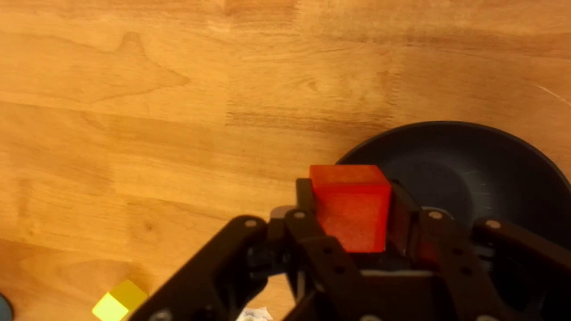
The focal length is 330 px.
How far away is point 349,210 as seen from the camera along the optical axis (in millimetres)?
152

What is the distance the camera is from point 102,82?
0.291 metres

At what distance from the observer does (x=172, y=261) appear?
0.333m

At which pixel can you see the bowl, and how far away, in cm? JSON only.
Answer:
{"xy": [446, 160], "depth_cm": 25.1}

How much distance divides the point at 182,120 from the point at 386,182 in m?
0.198

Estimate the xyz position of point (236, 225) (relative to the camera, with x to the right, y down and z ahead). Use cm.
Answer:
(-1.8, 2.3, 11.7)

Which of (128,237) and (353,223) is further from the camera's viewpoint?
(128,237)

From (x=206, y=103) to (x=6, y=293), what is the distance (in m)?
0.350

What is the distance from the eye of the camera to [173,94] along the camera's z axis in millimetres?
282

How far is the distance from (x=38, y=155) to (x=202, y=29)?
0.214 metres

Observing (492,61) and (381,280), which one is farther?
(492,61)

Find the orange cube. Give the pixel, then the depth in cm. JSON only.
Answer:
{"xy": [351, 221], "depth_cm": 15.4}

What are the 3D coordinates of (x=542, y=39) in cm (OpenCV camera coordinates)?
(17.5, -8.4, 22.4)

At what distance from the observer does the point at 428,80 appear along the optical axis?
0.244 metres

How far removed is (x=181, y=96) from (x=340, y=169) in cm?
17.4

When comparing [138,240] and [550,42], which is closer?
[550,42]

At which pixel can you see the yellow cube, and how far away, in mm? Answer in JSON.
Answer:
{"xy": [120, 300], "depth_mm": 327}

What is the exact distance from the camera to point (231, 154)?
289 mm

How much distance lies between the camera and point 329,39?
0.248m

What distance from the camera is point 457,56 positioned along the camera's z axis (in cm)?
23.6
